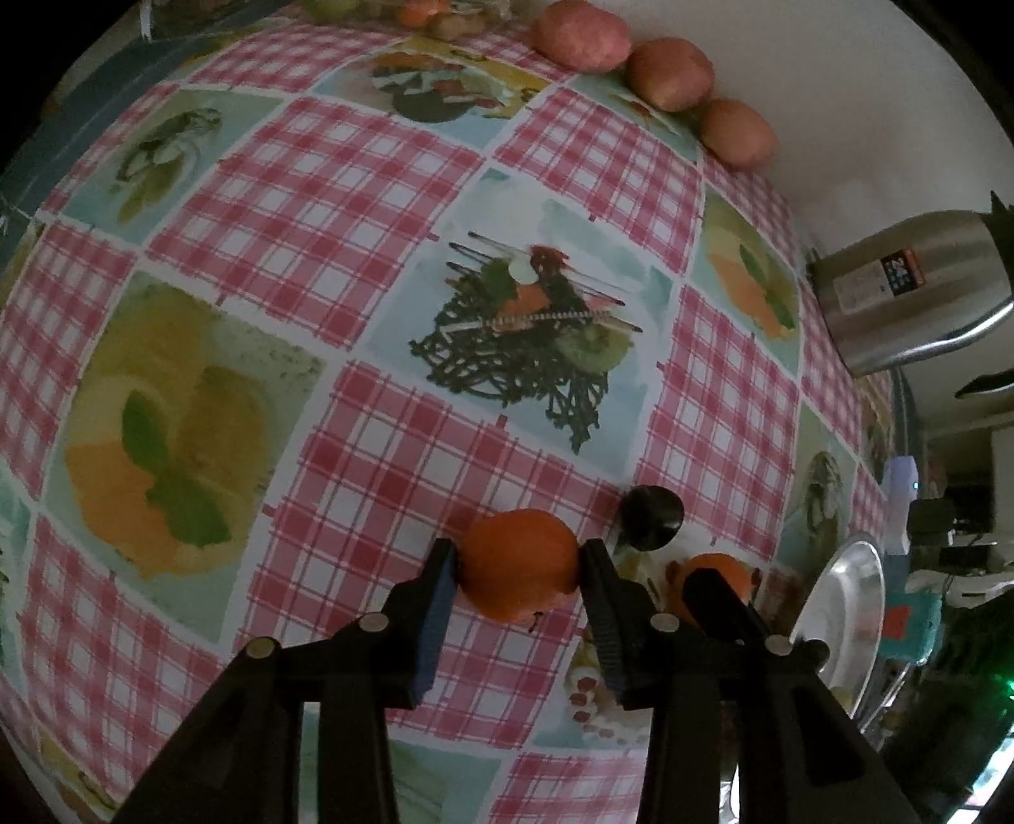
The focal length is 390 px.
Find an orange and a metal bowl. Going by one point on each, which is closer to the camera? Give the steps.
Orange: at (519, 556), depth ≈ 10.5 cm
Metal bowl: at (832, 602), depth ≈ 21.9 cm
Comparison: 10.5 < 21.9
Closer to the camera: orange
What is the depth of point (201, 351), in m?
0.11
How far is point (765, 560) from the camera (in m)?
0.19
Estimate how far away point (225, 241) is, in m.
0.11
